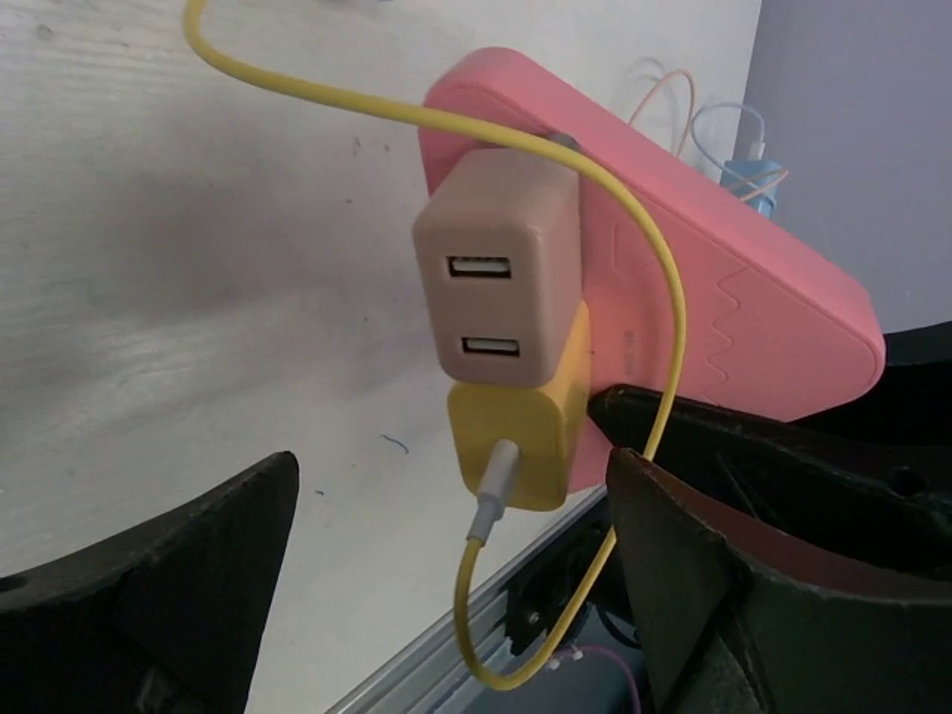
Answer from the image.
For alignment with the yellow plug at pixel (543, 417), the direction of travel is right.
